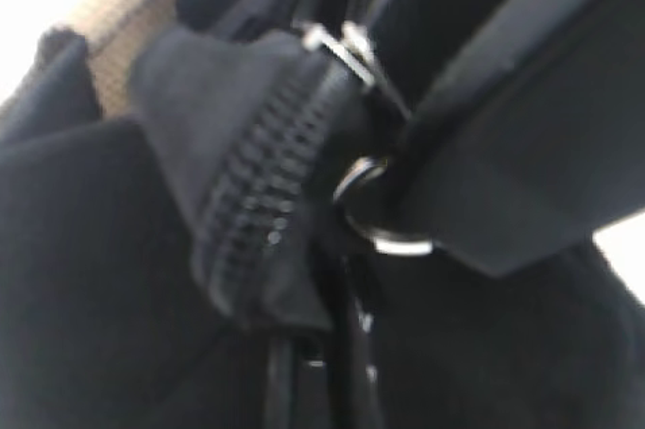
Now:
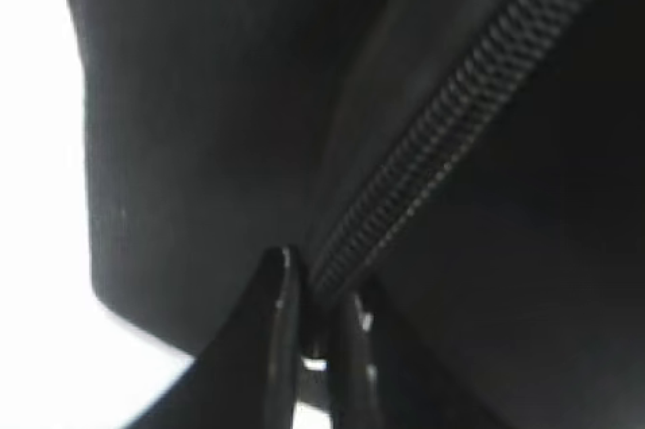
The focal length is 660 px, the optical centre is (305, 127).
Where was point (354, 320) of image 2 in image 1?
on the gripper
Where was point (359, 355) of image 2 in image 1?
on the gripper
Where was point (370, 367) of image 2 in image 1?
on the gripper
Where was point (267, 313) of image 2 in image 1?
on the gripper
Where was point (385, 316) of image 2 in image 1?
on the gripper
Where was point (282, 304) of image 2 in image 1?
on the gripper
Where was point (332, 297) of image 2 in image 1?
on the gripper
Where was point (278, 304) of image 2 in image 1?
on the gripper
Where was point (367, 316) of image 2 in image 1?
on the gripper
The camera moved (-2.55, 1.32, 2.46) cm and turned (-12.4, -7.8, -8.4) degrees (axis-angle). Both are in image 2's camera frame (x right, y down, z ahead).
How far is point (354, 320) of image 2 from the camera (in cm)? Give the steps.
Same point in image 1: it moves with the camera, so can't triangulate
Depth by eye ≈ 9.2 cm
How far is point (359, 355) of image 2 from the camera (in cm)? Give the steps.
Same point in image 1: it moves with the camera, so can't triangulate
Depth by eye ≈ 8.3 cm
